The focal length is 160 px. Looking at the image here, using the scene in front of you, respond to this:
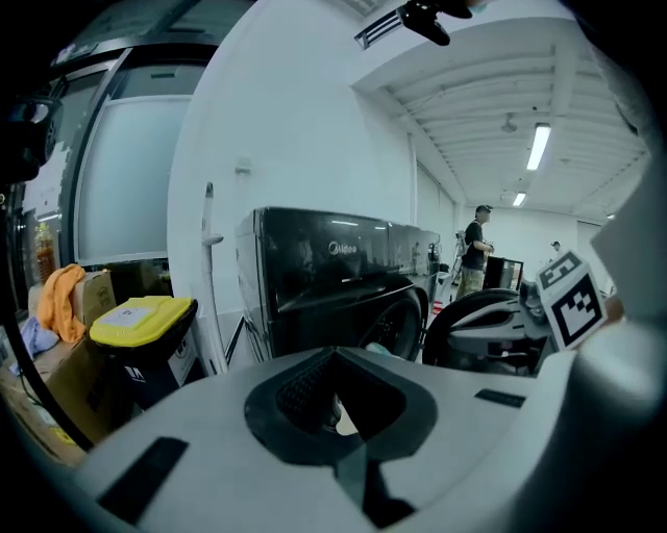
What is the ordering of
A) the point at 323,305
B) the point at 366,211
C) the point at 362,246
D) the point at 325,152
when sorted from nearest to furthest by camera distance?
the point at 323,305, the point at 362,246, the point at 325,152, the point at 366,211

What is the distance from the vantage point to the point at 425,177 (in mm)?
2458

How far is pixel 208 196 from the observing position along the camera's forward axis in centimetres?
29.8

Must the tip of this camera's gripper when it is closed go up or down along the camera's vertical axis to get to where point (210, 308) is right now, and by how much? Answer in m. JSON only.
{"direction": "down", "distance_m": 0.043}

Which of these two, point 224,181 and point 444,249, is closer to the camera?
point 224,181

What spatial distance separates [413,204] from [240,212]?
1987mm

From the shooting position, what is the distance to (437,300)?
4.513 feet

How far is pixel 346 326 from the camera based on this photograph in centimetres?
22.9

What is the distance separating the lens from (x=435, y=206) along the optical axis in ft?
9.461

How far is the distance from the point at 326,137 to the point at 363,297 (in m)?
1.247

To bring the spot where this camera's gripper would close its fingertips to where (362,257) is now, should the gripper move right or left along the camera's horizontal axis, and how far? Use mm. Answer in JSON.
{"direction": "right", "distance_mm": 37}

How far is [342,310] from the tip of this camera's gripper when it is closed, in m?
0.110

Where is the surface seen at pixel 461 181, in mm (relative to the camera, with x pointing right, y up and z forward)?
(3351, 2270, 3117)

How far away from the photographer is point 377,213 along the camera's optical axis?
4.722ft

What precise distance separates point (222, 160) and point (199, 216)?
31.2cm

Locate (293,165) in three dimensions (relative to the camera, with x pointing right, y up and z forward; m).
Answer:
(-0.243, 0.649, 0.867)

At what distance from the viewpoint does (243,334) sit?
0.670 metres

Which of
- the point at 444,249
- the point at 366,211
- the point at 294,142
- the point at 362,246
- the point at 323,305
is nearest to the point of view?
the point at 323,305

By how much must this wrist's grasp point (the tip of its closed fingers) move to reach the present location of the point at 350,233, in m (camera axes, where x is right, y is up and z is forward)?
(0.018, 0.102, 0.106)

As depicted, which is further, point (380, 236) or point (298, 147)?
point (298, 147)

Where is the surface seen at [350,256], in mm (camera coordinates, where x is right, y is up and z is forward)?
(26, 17, 222)

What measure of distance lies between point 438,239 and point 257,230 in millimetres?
541

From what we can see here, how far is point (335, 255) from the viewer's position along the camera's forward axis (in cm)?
20.5

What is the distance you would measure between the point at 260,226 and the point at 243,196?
2.559 ft

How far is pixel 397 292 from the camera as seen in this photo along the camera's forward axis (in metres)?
0.312

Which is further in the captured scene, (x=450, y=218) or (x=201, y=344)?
(x=450, y=218)

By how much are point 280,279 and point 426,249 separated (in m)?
0.400
